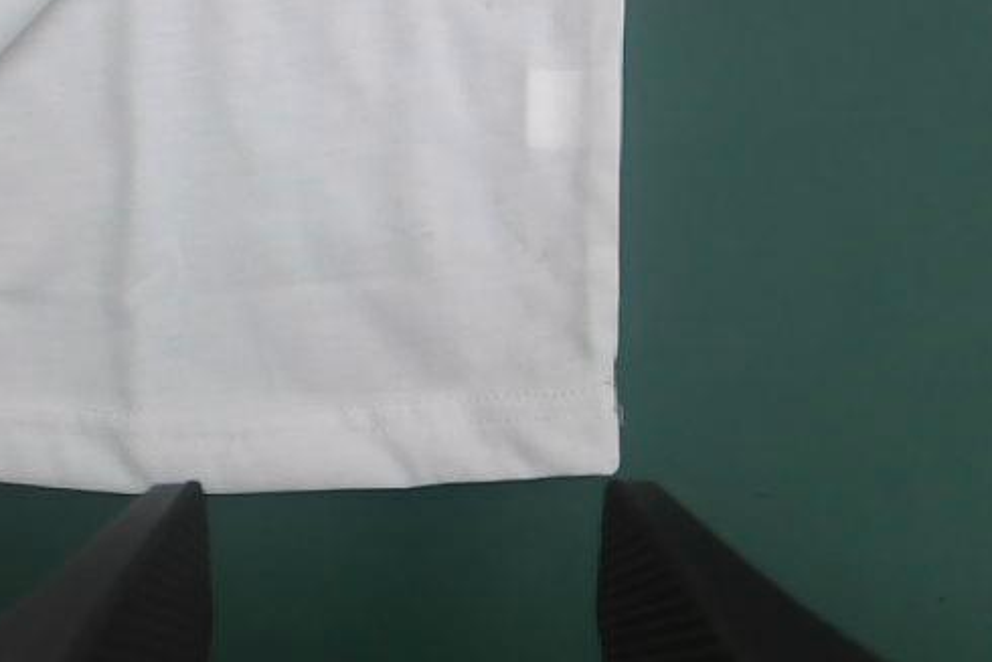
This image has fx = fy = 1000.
sideways and vertical correction to aim the gripper at the cloth at <160, 164>? Tell me briefly.
Slide 6.0 centimetres left and 1.3 centimetres up.
how much further does the gripper need to advance to be level with the cloth at <160, 164>
Tell me briefly.
Estimated 14.8 centimetres.
